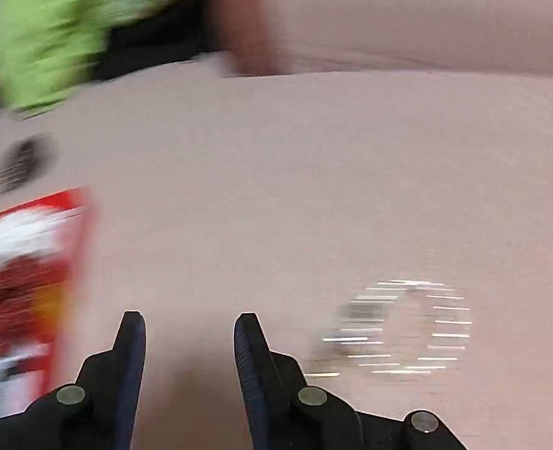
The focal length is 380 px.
Question: Quick check: how far is the point at (55, 356) from the point at (355, 434)? (in metres)
Answer: 0.215 m

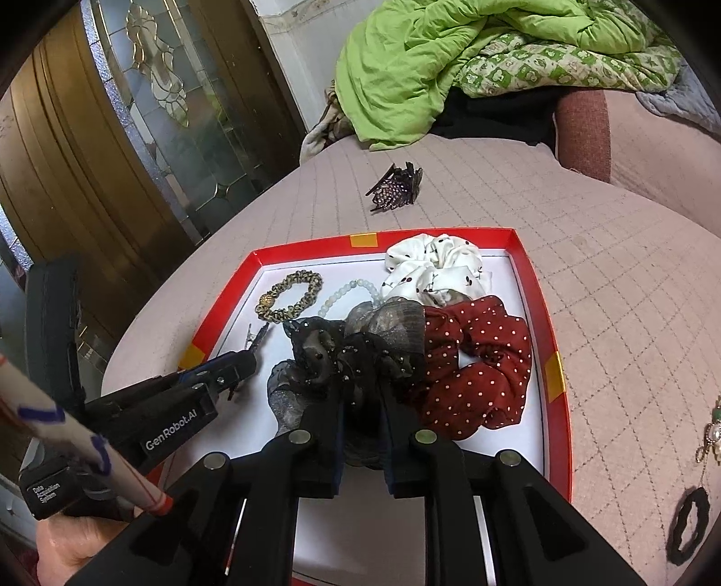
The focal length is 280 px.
Question: Quick check: how far is the point at (521, 143) from the point at (139, 235)? (in metres)
Answer: 0.946 m

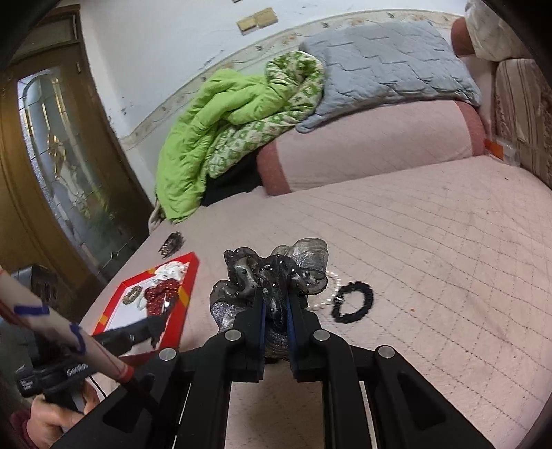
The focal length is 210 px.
Question: Quick check: how far is the point at (103, 185) from the point at (97, 161)? (in metres)
Answer: 0.154 m

